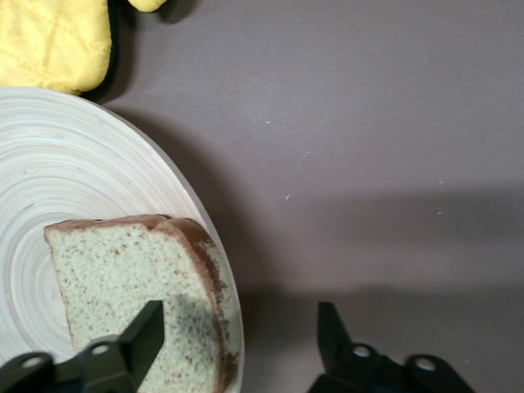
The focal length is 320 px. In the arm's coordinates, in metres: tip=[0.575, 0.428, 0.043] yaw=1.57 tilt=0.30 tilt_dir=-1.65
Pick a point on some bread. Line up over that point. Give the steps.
Bread: at (124, 271)
Spot straight below the gripper: (243, 313)
Error right in the picture ≈ -0.071 m
Error up in the picture ≈ 0.017 m
Picture right, in the arm's axes = (cos(yaw), sin(yaw)) = (cos(1.57), sin(1.57)) = (0.001, 1.000)
Picture up, in the arm's axes = (-sin(yaw), cos(yaw)) = (-1.000, 0.001)
Move = error right × picture right + error up × picture up = -0.071 × (0.001, 1.000) + 0.017 × (-1.000, 0.001) = (-0.017, -0.071) m
Target = tip + move = (0.575, 0.428) + (-0.017, -0.071) = (0.558, 0.357) m
Distance to move = √((-0.017)² + (-0.071)²) = 0.073 m
Already lined up (within 0.02 m)? 0.073 ≥ 0.02, so no
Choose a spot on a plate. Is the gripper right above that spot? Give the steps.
Plate: at (74, 164)
Spot straight below the gripper: (243, 313)
Error right in the picture ≈ -0.123 m
Error up in the picture ≈ 0.079 m
Picture right, in the arm's axes = (cos(yaw), sin(yaw)) = (cos(1.57), sin(1.57)) = (0.001, 1.000)
Picture up, in the arm's axes = (-sin(yaw), cos(yaw)) = (-1.000, 0.001)
Move = error right × picture right + error up × picture up = -0.123 × (0.001, 1.000) + 0.079 × (-1.000, 0.001) = (-0.079, -0.123) m
Target = tip + move = (0.575, 0.428) + (-0.079, -0.123) = (0.496, 0.305) m
Distance to move = √((-0.079)² + (-0.123)²) = 0.146 m
Lined up (within 0.02 m)? 0.146 ≥ 0.02, so no
